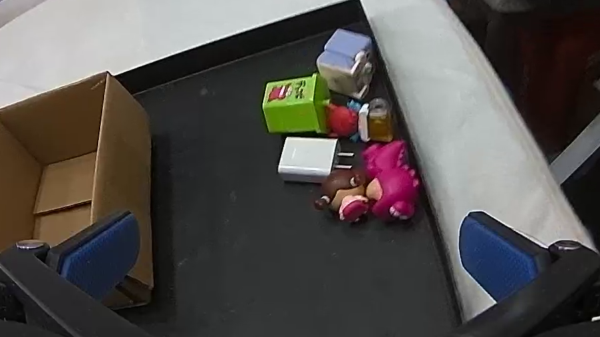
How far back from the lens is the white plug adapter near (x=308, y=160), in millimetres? Approx. 398 millimetres
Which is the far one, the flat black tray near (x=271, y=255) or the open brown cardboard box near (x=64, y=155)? The open brown cardboard box
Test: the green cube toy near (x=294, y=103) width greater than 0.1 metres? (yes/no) No
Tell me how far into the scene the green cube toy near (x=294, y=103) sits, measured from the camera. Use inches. Approx. 16.0 inches
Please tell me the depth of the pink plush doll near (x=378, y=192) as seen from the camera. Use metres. Approx. 0.354 metres
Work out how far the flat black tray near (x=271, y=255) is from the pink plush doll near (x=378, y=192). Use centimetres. Approx. 9.8 centimetres
